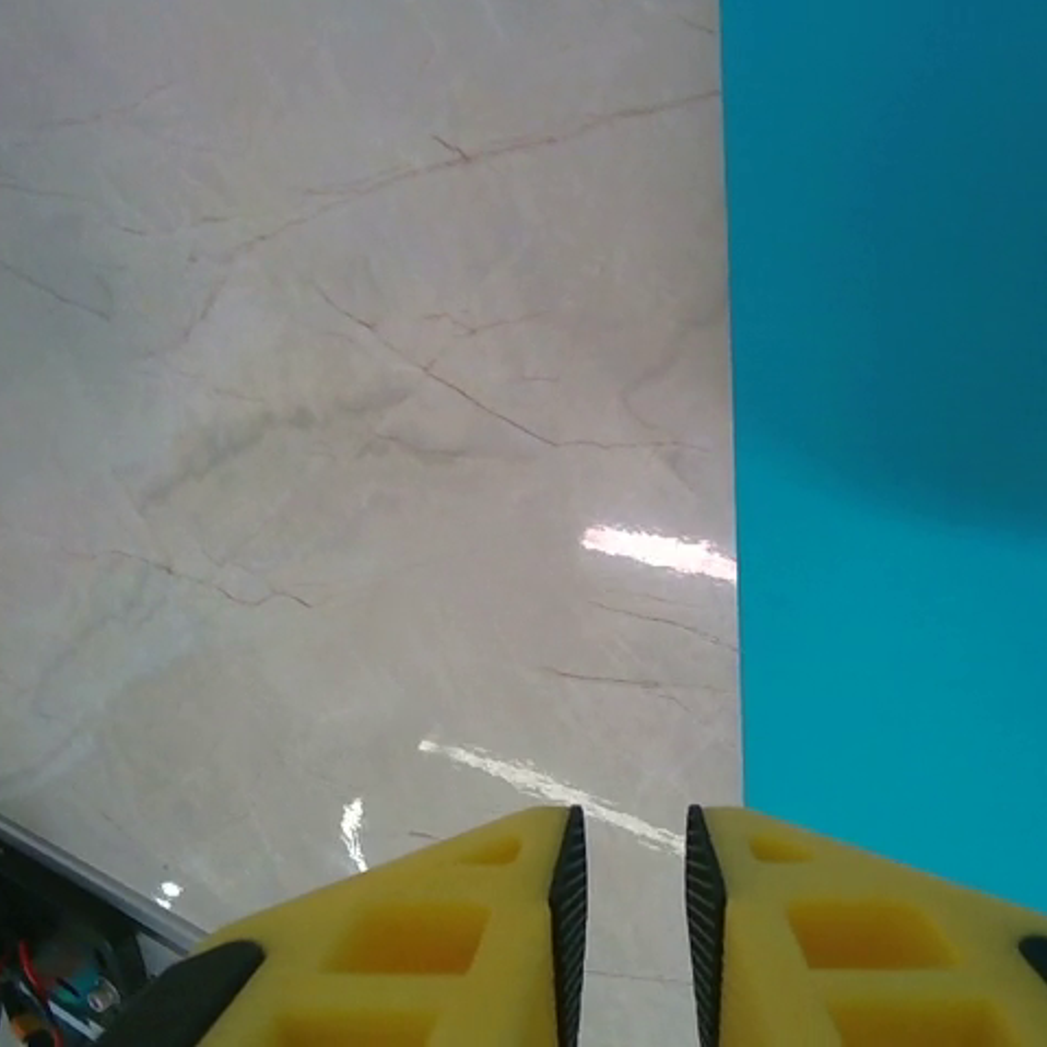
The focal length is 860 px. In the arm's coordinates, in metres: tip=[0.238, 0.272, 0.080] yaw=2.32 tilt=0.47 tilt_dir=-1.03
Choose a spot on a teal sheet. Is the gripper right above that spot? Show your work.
Teal sheet: pixel (1032, 226)
Where the gripper would land: (799, 611)
Error right in the picture ≈ 0.027 m
Error up in the picture ≈ 0.062 m
Picture right, in the arm's axes = (cos(yaw), sin(yaw)) = (cos(2.32), sin(2.32)) = (-0.681, 0.732)
Picture up, in the arm's axes = (-sin(yaw), cos(yaw)) = (-0.732, -0.681)
Move = error right × picture right + error up × picture up = 0.027 × (-0.681, 0.732) + 0.062 × (-0.732, -0.681) = (-0.064, -0.022) m
Target = tip + move = (0.238, 0.272) + (-0.064, -0.022) = (0.174, 0.250) m
Length of the move = √((-0.064)² + (-0.022)²) = 0.068 m
Lined up (within 0.02 m)? 0.068 ≥ 0.02, so no
